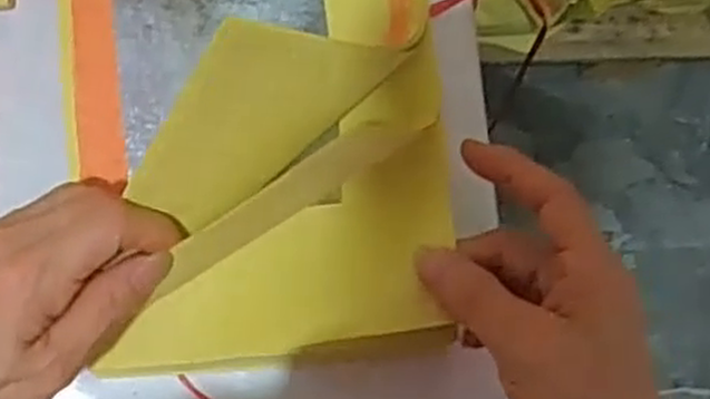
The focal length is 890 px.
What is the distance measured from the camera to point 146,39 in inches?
14.86

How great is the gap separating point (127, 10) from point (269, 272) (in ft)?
0.42

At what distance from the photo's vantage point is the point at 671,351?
4.537 ft

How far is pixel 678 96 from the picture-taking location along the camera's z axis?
1443mm

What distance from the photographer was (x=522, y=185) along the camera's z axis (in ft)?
1.12

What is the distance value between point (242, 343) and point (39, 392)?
0.09 meters

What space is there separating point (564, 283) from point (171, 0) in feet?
0.66

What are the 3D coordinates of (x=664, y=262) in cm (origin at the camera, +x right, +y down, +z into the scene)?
(45.1, 9.3, 140.1)

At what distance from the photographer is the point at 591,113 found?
4.615 ft

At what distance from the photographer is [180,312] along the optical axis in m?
0.37

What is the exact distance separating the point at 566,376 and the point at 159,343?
0.526 ft

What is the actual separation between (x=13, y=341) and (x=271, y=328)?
0.369 ft

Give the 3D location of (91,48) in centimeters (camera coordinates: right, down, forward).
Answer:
(-11.3, -6.5, 37.2)

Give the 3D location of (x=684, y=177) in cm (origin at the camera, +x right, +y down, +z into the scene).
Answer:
(49.1, -3.3, 143.4)

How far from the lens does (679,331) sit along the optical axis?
4.561 feet

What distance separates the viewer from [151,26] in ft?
1.24

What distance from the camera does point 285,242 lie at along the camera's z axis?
0.37 metres
